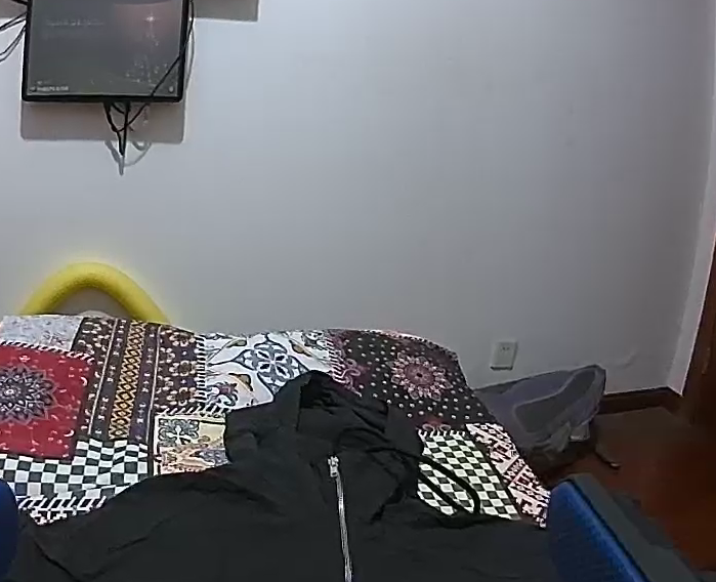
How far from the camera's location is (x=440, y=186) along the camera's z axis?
68.68 inches

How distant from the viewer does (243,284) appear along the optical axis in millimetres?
1641

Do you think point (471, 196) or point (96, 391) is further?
point (471, 196)

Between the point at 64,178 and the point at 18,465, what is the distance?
1.028 metres

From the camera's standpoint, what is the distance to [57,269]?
1.470m

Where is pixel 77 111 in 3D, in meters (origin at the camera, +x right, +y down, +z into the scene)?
(-0.675, -0.445, 1.382)

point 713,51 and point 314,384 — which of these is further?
point 713,51

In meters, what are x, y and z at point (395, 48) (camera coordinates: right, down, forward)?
(0.112, -0.644, 1.592)

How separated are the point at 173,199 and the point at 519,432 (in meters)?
1.093

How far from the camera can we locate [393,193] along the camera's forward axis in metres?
1.705

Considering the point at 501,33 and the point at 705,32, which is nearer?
the point at 501,33

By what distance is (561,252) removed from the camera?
6.356 ft

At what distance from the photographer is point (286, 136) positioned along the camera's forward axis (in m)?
1.568

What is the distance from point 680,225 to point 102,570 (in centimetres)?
220.2

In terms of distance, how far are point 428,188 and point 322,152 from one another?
32.3cm

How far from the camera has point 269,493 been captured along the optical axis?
0.558m

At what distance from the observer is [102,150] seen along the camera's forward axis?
143.1 centimetres

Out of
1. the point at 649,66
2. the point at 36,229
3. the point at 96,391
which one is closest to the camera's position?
the point at 96,391

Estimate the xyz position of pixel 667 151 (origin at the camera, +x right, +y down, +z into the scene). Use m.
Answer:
(1.091, -0.483, 1.975)

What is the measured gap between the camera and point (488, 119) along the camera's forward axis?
173.2 centimetres

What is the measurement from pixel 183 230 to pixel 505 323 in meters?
1.019

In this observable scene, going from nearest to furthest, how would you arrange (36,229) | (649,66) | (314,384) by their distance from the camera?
(314,384) < (36,229) < (649,66)

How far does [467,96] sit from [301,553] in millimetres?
1458
